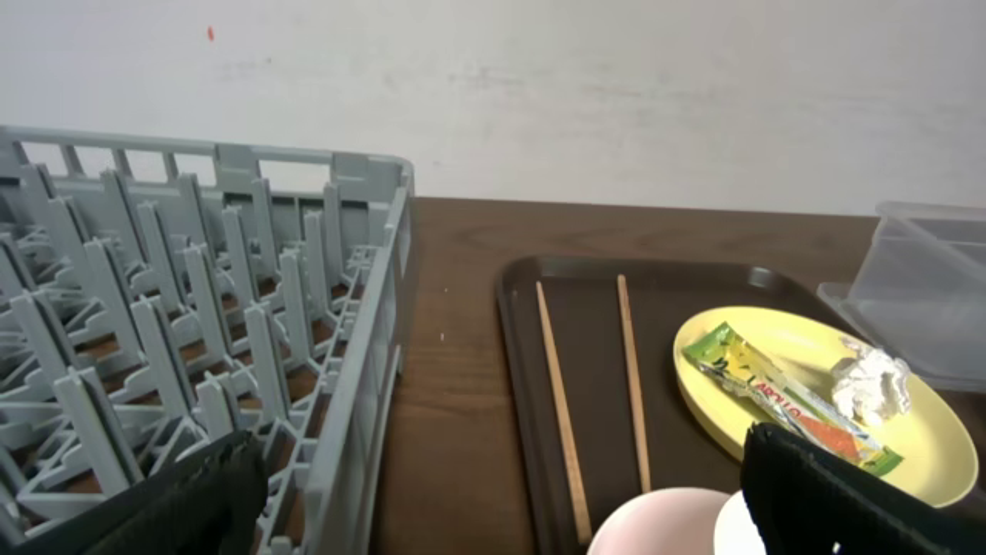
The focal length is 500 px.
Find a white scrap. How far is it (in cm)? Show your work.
Pixel: (871, 395)
Edges: (833, 371), (910, 401)
Size in the image = sqrt((910 - 833)**2 + (401 - 371)**2) = 83 px
True size ~ 5.3 cm
Distance = focal length * true size / size in the image = 500 * 5.3 / 83 = 31.9 cm
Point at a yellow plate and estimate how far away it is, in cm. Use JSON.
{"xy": [926, 433], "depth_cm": 32.8}
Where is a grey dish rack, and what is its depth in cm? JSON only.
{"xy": [207, 302], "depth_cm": 29.8}
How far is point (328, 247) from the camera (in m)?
0.429
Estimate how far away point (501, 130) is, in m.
0.574
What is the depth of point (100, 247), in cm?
27.5
